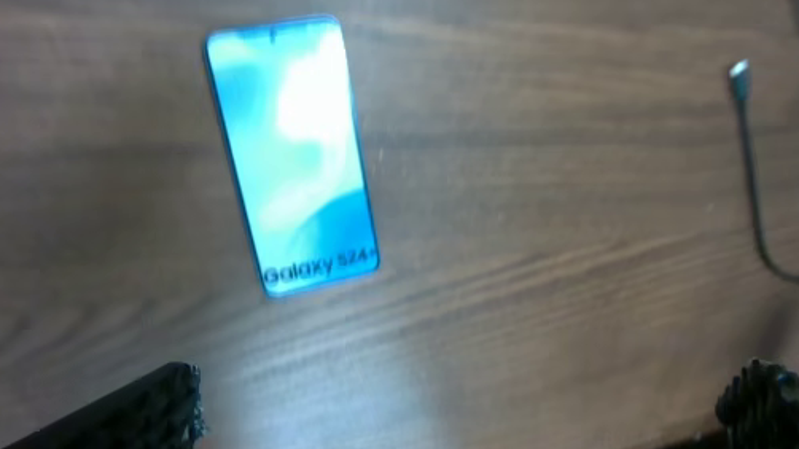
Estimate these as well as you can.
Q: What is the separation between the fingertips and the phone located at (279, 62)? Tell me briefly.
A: 0.251 m.
